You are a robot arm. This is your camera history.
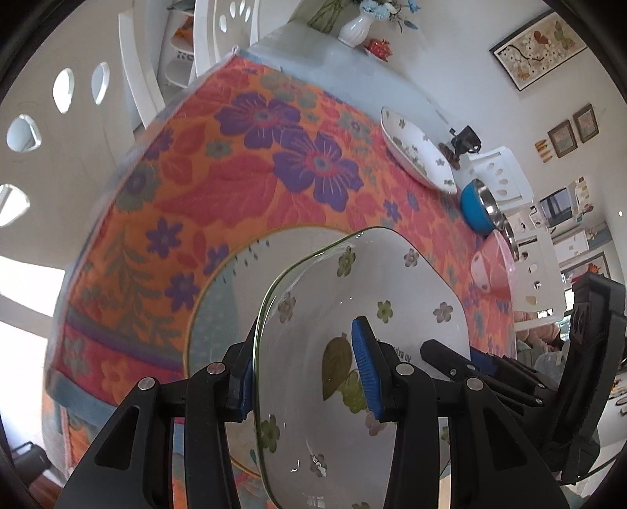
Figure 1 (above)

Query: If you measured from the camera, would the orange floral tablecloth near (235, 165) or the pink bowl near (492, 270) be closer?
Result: orange floral tablecloth
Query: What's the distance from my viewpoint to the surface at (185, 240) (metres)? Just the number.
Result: 0.158
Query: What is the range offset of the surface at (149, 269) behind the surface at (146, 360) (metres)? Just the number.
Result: 0.020
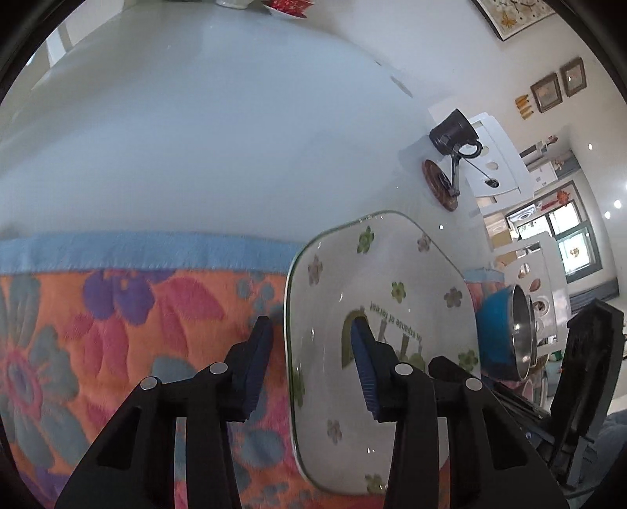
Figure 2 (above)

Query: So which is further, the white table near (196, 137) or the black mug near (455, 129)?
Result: black mug
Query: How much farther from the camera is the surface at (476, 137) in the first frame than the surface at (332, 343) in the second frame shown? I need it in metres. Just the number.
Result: 0.437
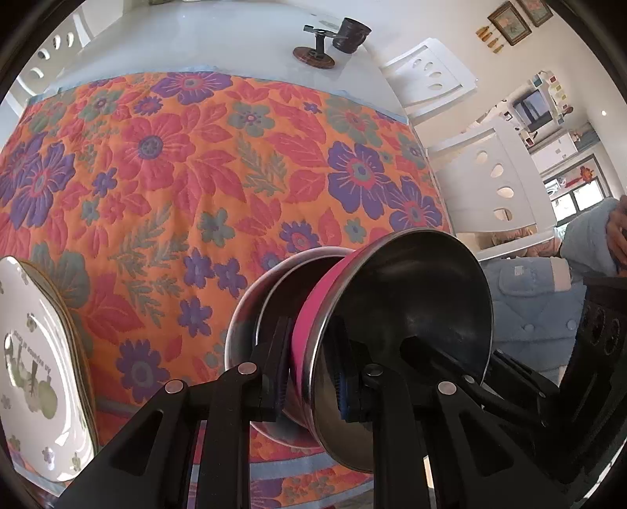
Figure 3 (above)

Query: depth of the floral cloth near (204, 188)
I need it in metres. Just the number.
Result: 0.203
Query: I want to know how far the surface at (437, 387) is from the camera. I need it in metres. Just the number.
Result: 0.064
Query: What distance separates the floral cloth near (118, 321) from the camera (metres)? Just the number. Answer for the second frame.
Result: 0.082
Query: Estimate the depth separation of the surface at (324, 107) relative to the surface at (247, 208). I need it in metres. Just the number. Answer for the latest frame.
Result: 0.085
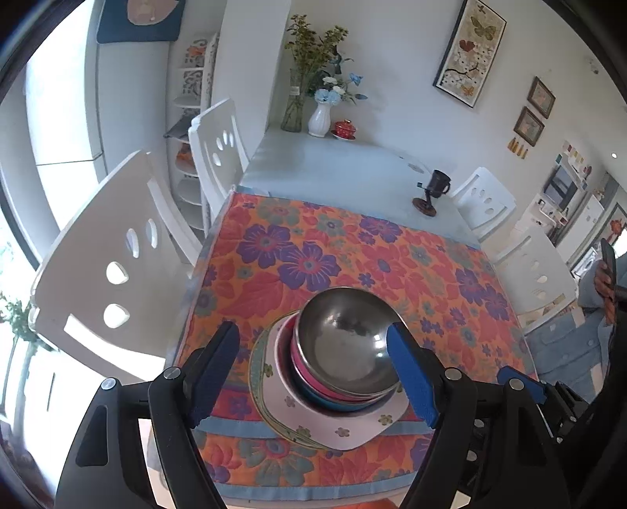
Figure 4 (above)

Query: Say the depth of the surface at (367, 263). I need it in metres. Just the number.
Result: 0.462
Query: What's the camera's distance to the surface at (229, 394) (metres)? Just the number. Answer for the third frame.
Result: 0.064
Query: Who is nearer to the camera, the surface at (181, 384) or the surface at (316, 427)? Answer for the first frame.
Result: surface at (181, 384)
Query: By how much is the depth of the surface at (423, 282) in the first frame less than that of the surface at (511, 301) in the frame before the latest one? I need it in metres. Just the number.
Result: 0.155
